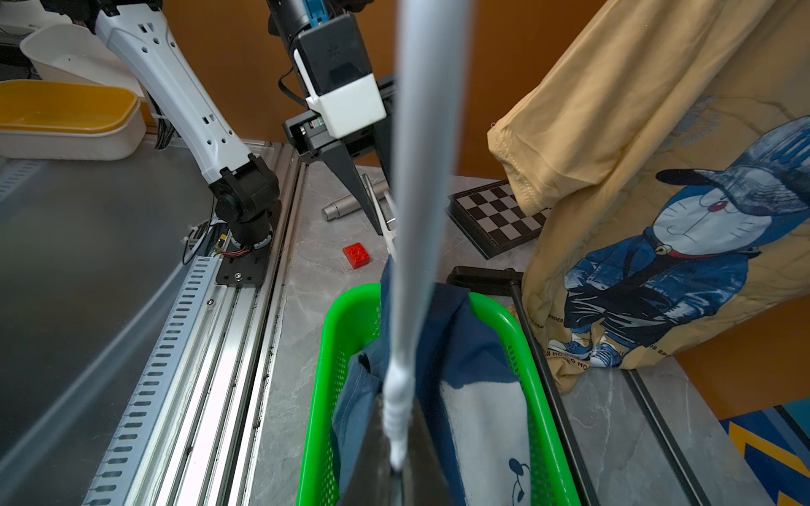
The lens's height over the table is 0.424m.
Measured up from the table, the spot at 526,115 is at 0.332m.
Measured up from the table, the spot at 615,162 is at 0.318m.
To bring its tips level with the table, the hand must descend 0.321m.
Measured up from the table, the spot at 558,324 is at 0.072m.
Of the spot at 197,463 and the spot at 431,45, the spot at 431,45 is higher.
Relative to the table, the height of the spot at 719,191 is 0.308m.
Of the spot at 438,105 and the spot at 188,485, the spot at 188,485 is lower.
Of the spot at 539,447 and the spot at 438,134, the spot at 438,134 is higher.
